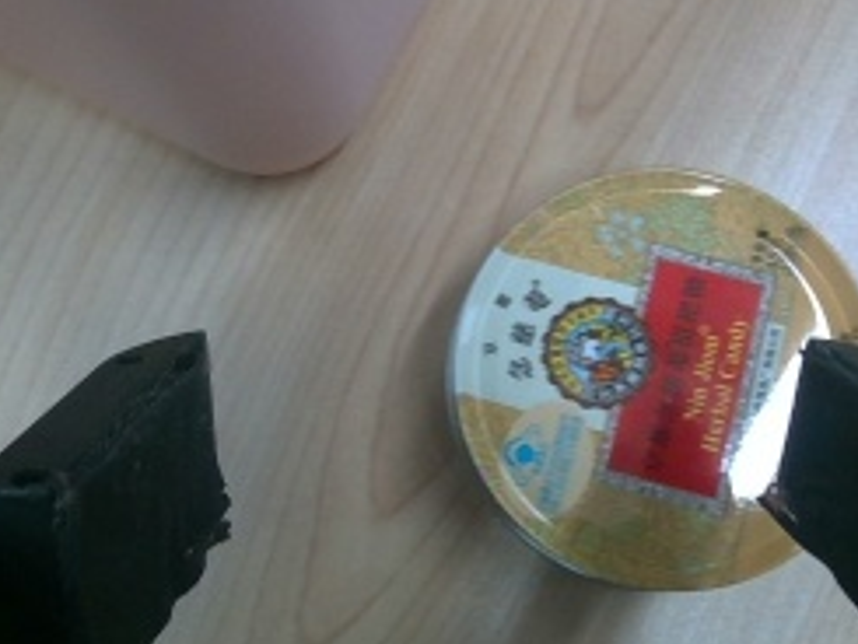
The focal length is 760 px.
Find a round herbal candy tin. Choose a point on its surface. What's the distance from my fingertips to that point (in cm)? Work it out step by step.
Where the fingertips would meet: pixel (495, 408), depth ≈ 11.4 cm
Round herbal candy tin: pixel (656, 295), depth ≈ 12.5 cm
Forward = object depth - fingertip depth = 12.5 - 11.4 = 1.1 cm
Right of the fingertips ≈ 2.8 cm
Down from the fingertips ≈ -1.8 cm
Total distance = √(forward² + right² + down²) = √(1.1² + 2.8² + (-1.8)²) = 3.5 cm
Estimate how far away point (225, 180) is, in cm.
15.5
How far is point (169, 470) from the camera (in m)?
0.08
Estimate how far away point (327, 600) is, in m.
0.14
